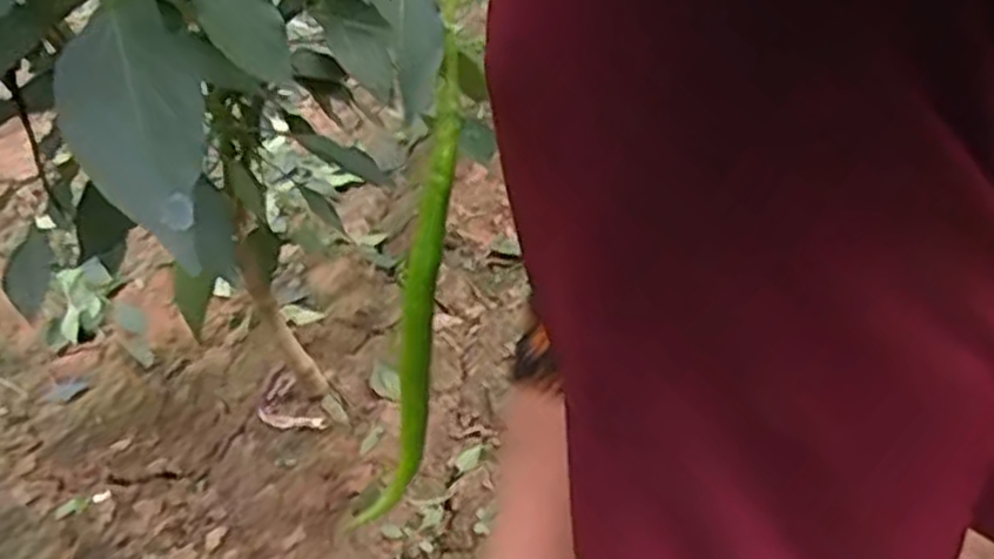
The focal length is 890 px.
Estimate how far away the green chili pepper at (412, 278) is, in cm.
37.8
